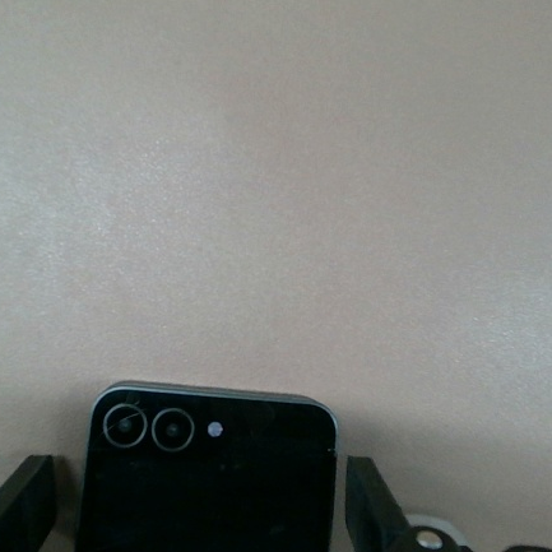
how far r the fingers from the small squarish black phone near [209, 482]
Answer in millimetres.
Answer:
24 mm
